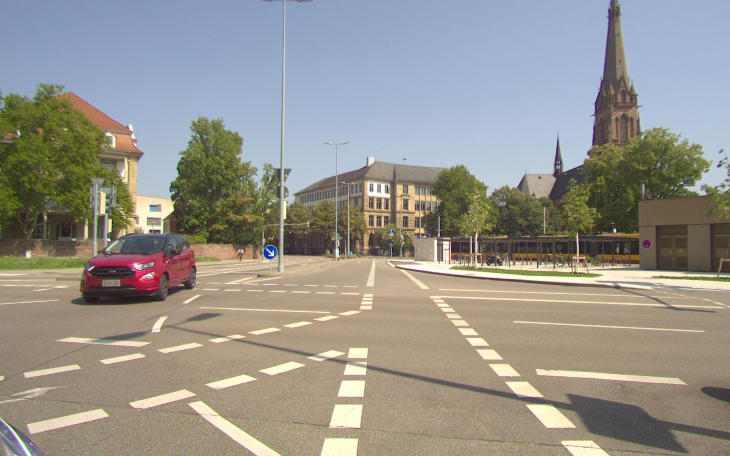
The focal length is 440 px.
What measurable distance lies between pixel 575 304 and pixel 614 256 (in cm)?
4129

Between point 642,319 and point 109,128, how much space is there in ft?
243

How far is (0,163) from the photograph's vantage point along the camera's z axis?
49.6 metres

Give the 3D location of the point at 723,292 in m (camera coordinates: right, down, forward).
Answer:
(12.06, 2.12, 14.60)

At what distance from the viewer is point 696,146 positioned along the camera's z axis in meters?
66.1

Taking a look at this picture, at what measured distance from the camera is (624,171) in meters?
76.7

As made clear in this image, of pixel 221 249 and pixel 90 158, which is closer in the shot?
pixel 90 158

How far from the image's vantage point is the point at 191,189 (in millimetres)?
73255

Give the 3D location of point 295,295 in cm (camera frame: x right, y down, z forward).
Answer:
(-196, 185, 1262)

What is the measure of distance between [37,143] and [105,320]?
46365 mm

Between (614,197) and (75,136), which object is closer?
(75,136)

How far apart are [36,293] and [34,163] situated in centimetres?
3988

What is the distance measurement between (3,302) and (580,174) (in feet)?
272

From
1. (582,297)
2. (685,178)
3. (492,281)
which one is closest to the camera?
(582,297)

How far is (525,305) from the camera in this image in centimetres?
1045

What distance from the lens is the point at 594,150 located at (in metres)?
78.1

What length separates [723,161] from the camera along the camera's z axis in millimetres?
19971

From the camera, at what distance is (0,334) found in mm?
7419

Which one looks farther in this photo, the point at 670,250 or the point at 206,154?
the point at 206,154

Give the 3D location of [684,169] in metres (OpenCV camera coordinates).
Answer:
(47.55, -8.44, 64.79)

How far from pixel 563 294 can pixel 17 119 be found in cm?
5713

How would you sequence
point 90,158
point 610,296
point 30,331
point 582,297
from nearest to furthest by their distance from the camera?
point 30,331 < point 582,297 < point 610,296 < point 90,158

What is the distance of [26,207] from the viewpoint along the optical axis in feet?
164
